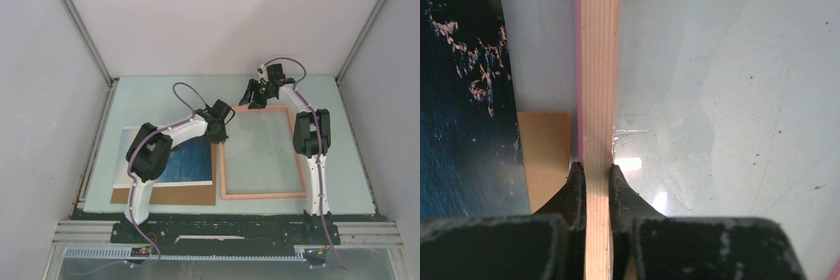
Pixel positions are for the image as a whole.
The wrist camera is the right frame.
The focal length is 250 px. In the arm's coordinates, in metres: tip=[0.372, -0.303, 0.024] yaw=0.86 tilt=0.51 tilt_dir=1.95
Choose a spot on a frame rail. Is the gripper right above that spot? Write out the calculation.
Frame rail: at (599, 105)
Where the gripper would land: (599, 163)
Error right in the picture ≈ -0.002 m
Error up in the picture ≈ 0.042 m
Picture right, in the arm's axes = (cos(yaw), sin(yaw)) = (cos(0.86), sin(0.86)) = (0.652, 0.758)
Picture up, in the arm's axes = (-sin(yaw), cos(yaw)) = (-0.758, 0.652)
Move = error right · picture right + error up · picture up = -0.002 · (0.652, 0.758) + 0.042 · (-0.758, 0.652) = (-0.033, 0.026) m
Goal = tip + move = (0.372, -0.303) + (-0.033, 0.026) = (0.339, -0.277) m
Distance to move = √((-0.033)² + 0.026²) = 0.042 m
Lined up (within 0.02 m)? 0.042 ≥ 0.02, so no
